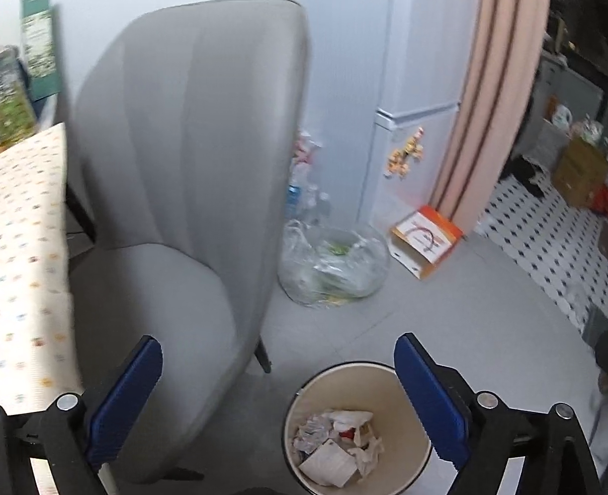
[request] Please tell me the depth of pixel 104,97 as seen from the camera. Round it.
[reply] 42 centimeters
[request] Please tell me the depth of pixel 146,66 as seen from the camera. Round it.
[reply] 41 centimeters
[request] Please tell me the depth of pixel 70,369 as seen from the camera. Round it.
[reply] 16 centimeters
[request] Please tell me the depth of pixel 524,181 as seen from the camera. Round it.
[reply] 174 centimeters
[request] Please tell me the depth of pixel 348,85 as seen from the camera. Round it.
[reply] 80 centimeters
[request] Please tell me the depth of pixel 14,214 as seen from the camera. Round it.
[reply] 23 centimeters
